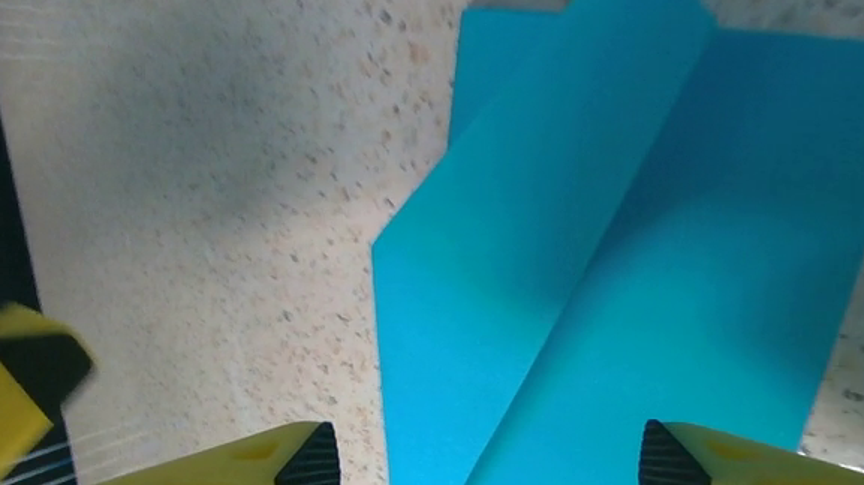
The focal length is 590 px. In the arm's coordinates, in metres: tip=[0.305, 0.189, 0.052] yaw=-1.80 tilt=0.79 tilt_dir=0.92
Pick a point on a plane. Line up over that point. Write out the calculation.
Plane: at (629, 273)
Going straight down, the gripper lands at: (628, 370)
Offset right in the picture: about 0.001 m
Offset up in the picture: about 0.022 m
Picture right, in the arm's axes = (cos(yaw), sin(yaw)) = (cos(-1.80), sin(-1.80)) = (-0.227, -0.974)
Picture up, in the arm's axes = (-sin(yaw), cos(yaw)) = (0.974, -0.227)
Move = offset right * picture right + offset up * picture up = 0.001 * (-0.227, -0.974) + 0.022 * (0.974, -0.227) = (0.021, -0.006) m
Goal = tip + move = (0.305, 0.189) + (0.021, -0.006) = (0.326, 0.183) m
Distance to move = sqrt(0.021^2 + (-0.006)^2) = 0.022 m
Lined up before moving (within 0.02 m)? 0.022 >= 0.02, so no
